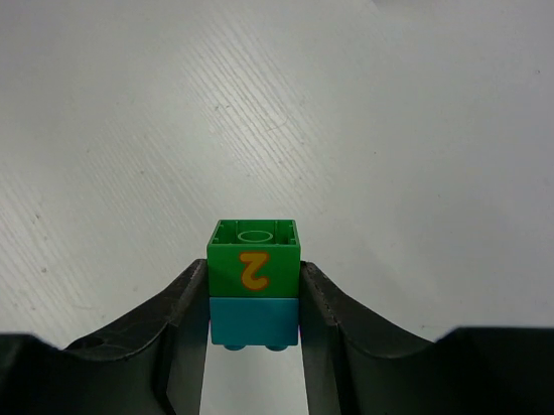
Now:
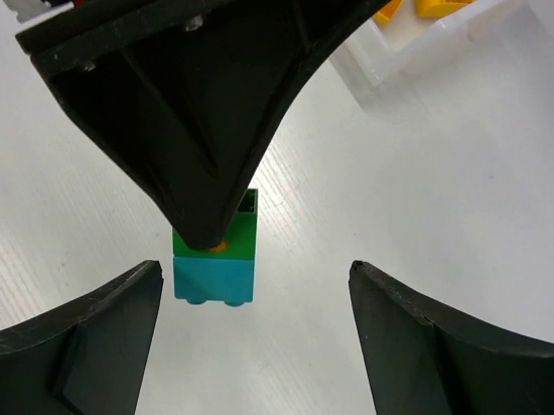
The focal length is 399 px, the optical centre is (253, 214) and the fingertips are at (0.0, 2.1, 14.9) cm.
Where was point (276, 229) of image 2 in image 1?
[281, 154]
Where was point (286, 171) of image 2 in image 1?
[287, 86]
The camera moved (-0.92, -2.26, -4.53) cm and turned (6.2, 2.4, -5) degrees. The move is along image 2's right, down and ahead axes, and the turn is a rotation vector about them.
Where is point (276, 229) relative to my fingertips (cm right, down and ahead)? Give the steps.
Same point in image 1: (281, 154)
Lens distortion: small
Corrected for the turn = (281, 154) rotated by (-6.2, -2.4, 5) degrees = (267, 200)
Shift in y = 200 - 229 = -29 px
Pixels from centre = 200 - 214 = -14 px
Depth = (focal length * move down - pixels from centre * move ahead) / shift = (399 * (-2.26) - (-14) * (-4.53)) / (-29) = (-901.74 - 63.42) / (-29) = -965.16 / (-29) = 33.3 cm
Right of the camera = (x - centre x) * depth / focal length = (276 - 253) * 33.3 / 399 = 1.9 cm
Down from the camera = (y - centre y) * depth / focal length = (229 - 214) * 33.3 / 399 = 1.3 cm
Offset = (right, down, depth) - fingertips = (1.9, 1.3, 33.3) - (0.0, 2.1, 14.9) = (1.9, -0.8, 18.4) cm
Is that point where the fingertips would close? no
